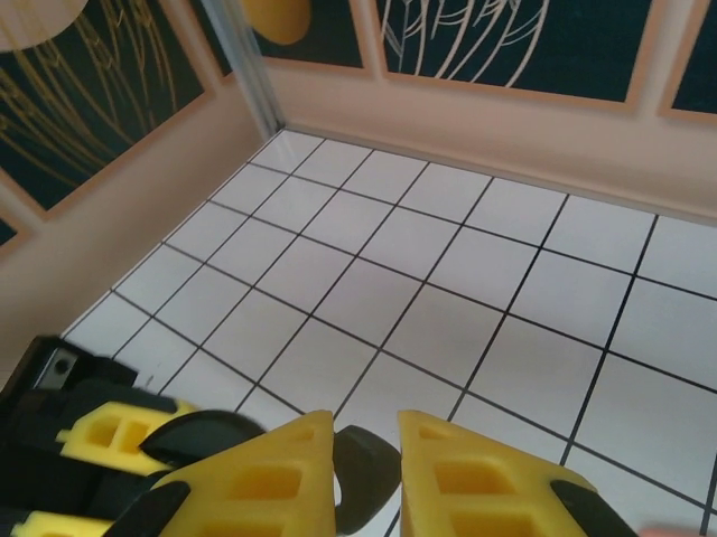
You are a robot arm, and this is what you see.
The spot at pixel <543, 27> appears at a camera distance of 46.6 centimeters.
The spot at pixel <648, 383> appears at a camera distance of 39.8 centimeters.
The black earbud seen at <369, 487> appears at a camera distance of 9.0 centimeters.
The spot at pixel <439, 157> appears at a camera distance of 66.0 centimeters.
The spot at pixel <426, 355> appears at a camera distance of 46.4 centimeters.
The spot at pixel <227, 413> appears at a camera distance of 13.9 centimeters.
